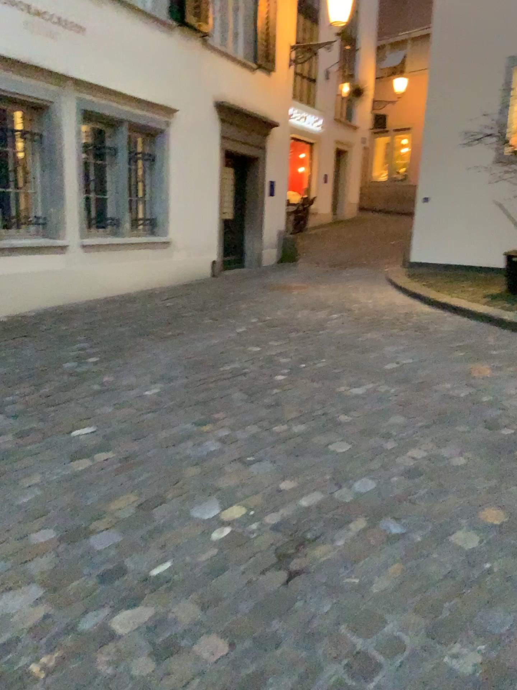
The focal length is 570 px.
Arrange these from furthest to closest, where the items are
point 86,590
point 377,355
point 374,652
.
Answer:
point 377,355 > point 86,590 > point 374,652

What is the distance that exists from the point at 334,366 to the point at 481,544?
2256 millimetres

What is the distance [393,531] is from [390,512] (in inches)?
5.4

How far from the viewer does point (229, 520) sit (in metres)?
2.24

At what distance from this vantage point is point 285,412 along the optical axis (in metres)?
3.37

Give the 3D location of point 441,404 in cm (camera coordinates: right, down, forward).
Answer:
(115, 42, 357)

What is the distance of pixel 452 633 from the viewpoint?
5.56ft

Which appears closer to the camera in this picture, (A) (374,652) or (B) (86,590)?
(A) (374,652)

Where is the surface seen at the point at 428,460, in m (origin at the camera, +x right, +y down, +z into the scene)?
(0.83, 0.60, 2.79)

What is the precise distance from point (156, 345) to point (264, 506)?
8.83 ft

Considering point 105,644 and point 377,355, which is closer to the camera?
point 105,644

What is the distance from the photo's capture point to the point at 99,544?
6.76 ft

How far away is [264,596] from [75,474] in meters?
1.14

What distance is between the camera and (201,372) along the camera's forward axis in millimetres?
4094

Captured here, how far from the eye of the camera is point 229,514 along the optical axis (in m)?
2.28

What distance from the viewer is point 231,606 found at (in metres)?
1.77

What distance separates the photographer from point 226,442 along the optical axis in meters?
2.95

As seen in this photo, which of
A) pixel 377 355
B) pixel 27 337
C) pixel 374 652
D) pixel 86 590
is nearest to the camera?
pixel 374 652

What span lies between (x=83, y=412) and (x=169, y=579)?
1.63 metres

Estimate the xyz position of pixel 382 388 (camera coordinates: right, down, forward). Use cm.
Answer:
(84, 34, 383)

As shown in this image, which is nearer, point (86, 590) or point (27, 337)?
point (86, 590)

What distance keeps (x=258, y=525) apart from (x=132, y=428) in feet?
3.71

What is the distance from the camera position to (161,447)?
2861 mm
